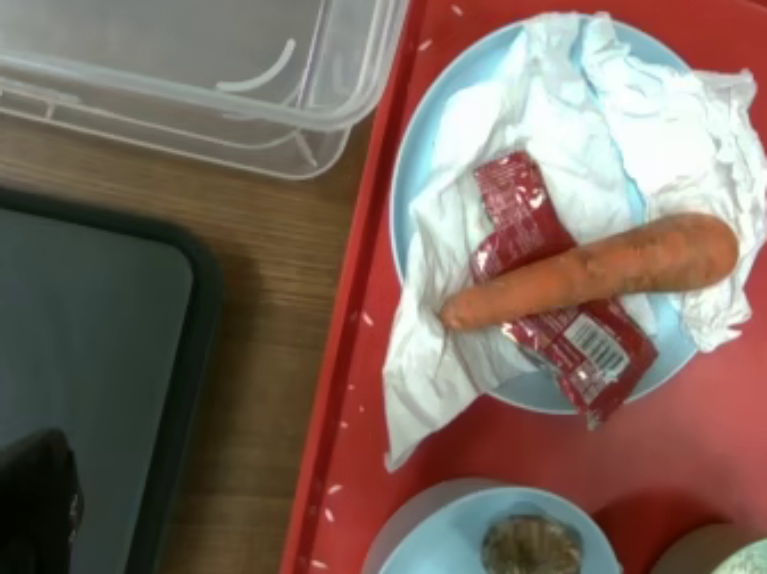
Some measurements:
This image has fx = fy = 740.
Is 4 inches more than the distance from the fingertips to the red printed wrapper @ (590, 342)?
No.

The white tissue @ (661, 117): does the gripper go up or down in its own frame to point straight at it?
Down.

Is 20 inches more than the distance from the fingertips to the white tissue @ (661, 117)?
Yes.

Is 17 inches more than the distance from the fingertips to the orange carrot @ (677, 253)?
Yes.

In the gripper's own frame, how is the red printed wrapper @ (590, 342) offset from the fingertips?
Right: 2.7 inches; down: 5.3 inches; forward: 8.3 inches.

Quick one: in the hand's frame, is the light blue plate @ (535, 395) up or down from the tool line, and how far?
Down: 6.1 inches.

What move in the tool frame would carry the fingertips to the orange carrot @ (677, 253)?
Right: 4.2 inches; down: 3.7 inches; forward: 8.8 inches.

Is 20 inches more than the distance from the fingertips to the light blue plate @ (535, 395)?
Yes.

